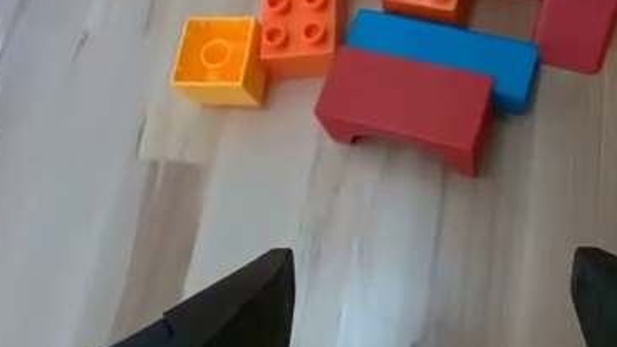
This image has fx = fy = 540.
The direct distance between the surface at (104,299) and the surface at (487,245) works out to 15.7 cm.
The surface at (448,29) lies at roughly 21.0 cm from the camera.
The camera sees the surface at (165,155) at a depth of 24.9 cm.
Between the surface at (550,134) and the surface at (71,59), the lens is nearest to the surface at (550,134).
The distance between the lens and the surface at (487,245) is 19.6 cm.
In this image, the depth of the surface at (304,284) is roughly 21.2 cm.
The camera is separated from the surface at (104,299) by 23.6 cm.
